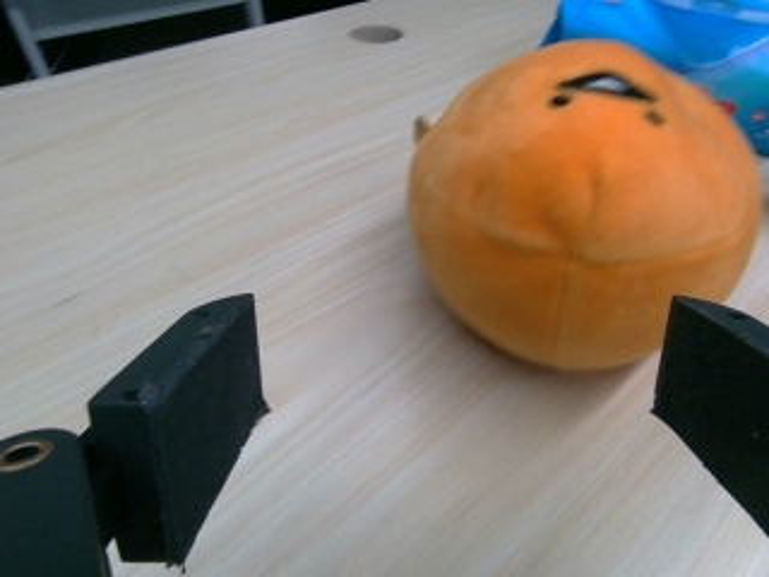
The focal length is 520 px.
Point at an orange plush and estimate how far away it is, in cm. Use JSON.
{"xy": [585, 174], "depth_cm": 14.9}
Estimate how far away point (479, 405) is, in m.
0.20
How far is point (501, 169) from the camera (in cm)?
15.8
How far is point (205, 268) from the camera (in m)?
0.24
